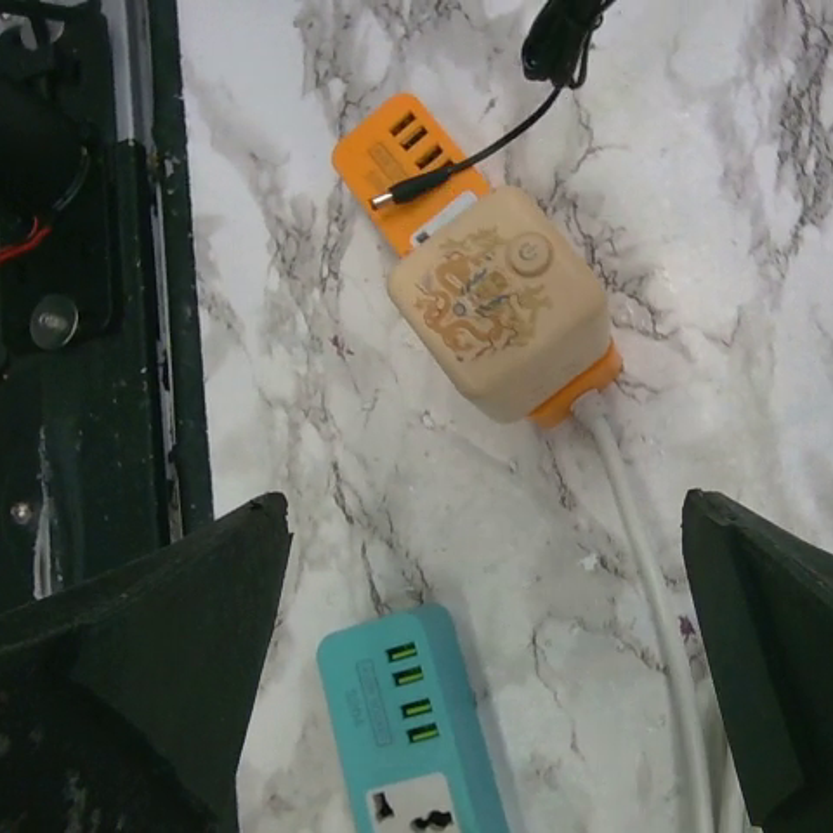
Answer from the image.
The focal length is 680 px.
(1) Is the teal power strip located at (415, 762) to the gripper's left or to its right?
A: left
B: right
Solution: A
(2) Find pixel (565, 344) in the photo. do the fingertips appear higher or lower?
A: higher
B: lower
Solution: B
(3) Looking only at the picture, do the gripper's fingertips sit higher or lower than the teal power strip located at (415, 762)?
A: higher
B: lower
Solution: A
